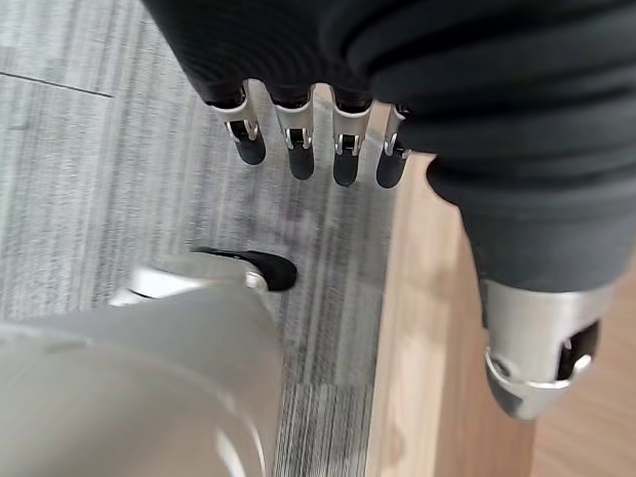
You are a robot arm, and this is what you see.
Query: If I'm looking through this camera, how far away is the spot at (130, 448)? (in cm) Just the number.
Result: 10.2
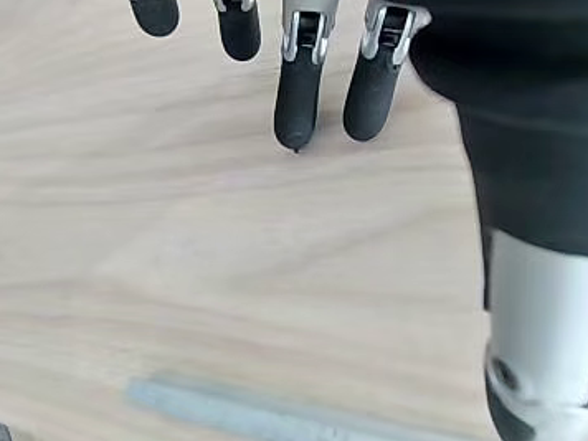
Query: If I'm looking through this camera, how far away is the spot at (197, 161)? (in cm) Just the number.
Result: 24.9
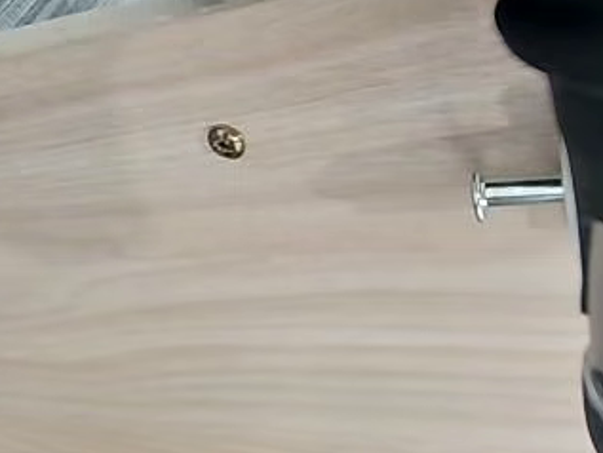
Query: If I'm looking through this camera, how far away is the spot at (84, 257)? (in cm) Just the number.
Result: 20.8
